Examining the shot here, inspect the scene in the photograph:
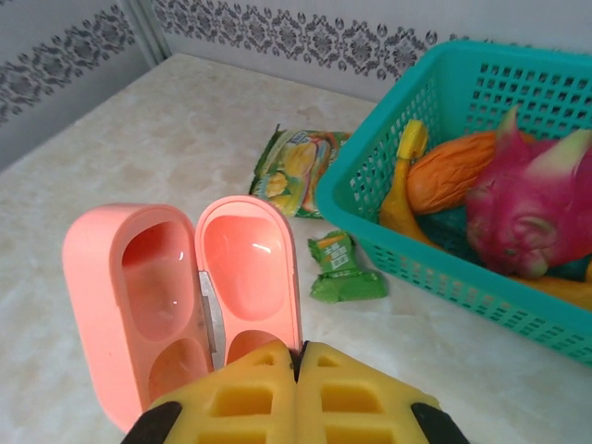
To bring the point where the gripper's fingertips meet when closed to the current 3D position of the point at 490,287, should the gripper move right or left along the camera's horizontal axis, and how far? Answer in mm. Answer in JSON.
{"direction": "right", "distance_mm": 111}

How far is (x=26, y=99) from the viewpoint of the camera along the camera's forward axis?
23.33 inches

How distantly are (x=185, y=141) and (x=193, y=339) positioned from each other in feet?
1.567

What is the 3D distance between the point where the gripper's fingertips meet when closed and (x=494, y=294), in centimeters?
15.8

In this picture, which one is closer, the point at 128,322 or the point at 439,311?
the point at 128,322

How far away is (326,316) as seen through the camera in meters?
0.323

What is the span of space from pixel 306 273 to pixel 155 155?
30.0 centimetres

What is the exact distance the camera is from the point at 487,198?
0.276 metres

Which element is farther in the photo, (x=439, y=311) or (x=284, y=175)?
(x=284, y=175)

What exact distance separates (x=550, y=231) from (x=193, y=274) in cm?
25.1

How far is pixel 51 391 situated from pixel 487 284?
0.367 meters

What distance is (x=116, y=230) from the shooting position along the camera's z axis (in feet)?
0.232

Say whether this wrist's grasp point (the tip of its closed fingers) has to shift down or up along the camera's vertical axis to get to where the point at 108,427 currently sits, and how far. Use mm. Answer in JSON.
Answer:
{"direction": "down", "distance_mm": 130}

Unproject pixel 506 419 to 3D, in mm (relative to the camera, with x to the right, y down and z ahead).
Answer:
(148, 136, 253)

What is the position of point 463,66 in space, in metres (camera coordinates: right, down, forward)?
(0.171, -0.163, 0.368)

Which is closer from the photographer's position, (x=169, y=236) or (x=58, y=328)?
(x=169, y=236)

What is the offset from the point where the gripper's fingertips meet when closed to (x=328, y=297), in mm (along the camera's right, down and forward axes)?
(27, 26, 219)

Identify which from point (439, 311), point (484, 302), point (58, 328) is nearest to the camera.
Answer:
point (484, 302)

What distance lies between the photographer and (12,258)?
0.436 metres

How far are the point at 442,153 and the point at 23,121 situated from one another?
0.657m

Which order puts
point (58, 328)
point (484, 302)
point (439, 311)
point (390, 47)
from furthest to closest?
point (390, 47) > point (58, 328) > point (439, 311) > point (484, 302)

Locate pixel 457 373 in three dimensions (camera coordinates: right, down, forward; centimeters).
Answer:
(12.4, 11.3, 27.7)

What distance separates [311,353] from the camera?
0.272 feet

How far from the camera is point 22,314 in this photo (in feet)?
1.248

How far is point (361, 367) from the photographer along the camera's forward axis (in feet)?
0.248

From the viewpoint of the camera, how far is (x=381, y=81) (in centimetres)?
47.6

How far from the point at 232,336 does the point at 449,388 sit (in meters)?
0.244
